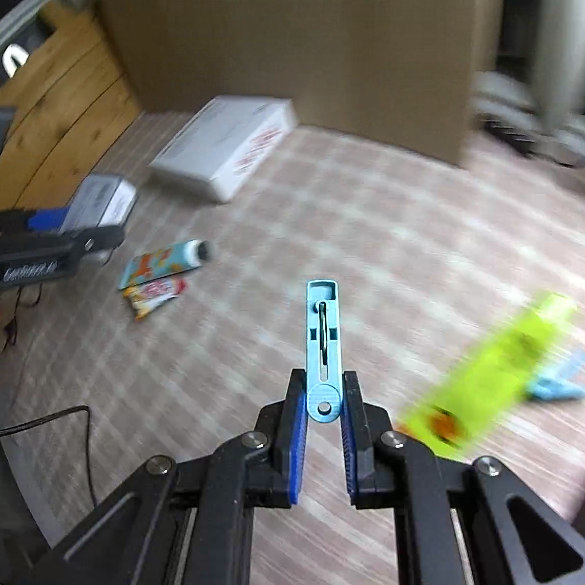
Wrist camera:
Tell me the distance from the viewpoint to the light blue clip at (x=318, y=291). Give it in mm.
130 mm

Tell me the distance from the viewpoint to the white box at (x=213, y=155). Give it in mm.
291 mm

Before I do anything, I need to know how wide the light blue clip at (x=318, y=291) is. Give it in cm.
1.3 cm

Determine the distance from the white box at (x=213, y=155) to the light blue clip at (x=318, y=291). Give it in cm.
24.5 cm

